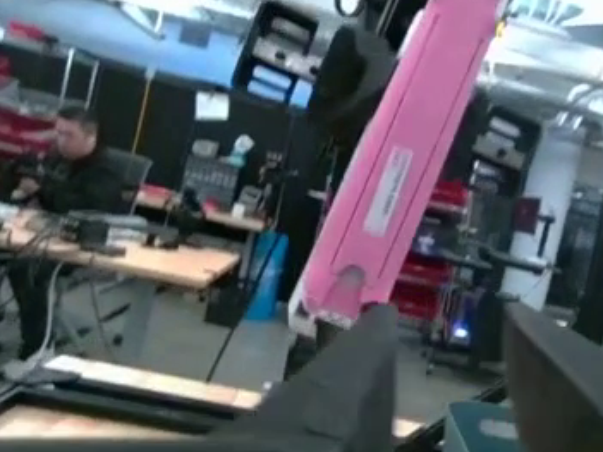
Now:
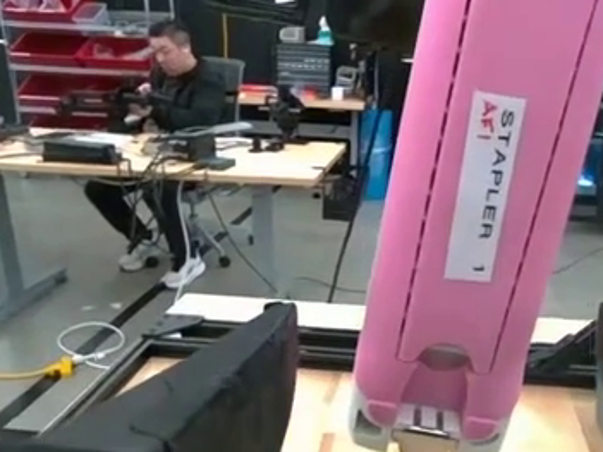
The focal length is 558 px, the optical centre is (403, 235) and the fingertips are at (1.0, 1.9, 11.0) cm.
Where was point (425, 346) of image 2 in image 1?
[345, 264]
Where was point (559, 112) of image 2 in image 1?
[427, 159]
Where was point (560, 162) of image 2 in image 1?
[425, 182]
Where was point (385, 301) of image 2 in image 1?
[330, 244]
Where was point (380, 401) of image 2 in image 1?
[313, 295]
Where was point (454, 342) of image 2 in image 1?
[359, 271]
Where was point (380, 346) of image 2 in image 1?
[321, 262]
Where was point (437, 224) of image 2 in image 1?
[365, 201]
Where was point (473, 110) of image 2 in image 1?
[391, 152]
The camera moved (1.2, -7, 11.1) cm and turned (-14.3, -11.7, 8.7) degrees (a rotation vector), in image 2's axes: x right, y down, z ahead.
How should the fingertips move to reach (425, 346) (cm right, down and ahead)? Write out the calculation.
Match in image 1: (345, 264)
Lens distortion: small
Corrected for the turn = (345, 264) rotated by (14.3, 11.7, -8.7) degrees = (454, 123)
Shift in y = 123 - 346 = -223 px
Pixels from centre = 123 - 235 = -112 px
Depth = (focal length * move down - pixels from centre * move ahead) / shift = (558 * (-7) - (-112) * 11.1) / (-223) = (-3906 - (-1243.2)) / (-223) = -2662.8 / (-223) = 11.9 cm
Right of the camera = (x - centre x) * depth / focal length = (425 - 403) * 11.9 / 558 = 0.5 cm
Down from the camera = (y - centre y) * depth / focal length = (346 - 235) * 11.9 / 558 = 2.4 cm
From the fingertips = (right, down, depth) - fingertips = (0.5, 2.4, 11.9) - (1.0, 1.9, 11.0) = (-0.5, 0.5, 0.9) cm
Would closing now pinch that exact spot? maybe
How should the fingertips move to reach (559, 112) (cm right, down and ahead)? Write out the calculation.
Match in image 1: (427, 159)
Lens distortion: small
Corrected for the turn = (427, 159) rotated by (14.3, 11.7, -8.7) degrees = (525, -8)
Shift in y = -8 - 112 = -120 px
Pixels from centre = -8 - 235 = -243 px
Depth = (focal length * move down - pixels from centre * move ahead) / shift = (558 * (-7) - (-243) * 11.1) / (-120) = (-3906 - (-2697.3)) / (-120) = -1208.7 / (-120) = 10.1 cm
Right of the camera = (x - centre x) * depth / focal length = (559 - 403) * 10.1 / 558 = 2.8 cm
Down from the camera = (y - centre y) * depth / focal length = (112 - 235) * 10.1 / 558 = -2.2 cm
From the fingertips = (right, down, depth) - fingertips = (2.8, -2.2, 10.1) - (1.0, 1.9, 11.0) = (1.8, -4.1, -0.9) cm
Would closing now pinch that exact spot? no
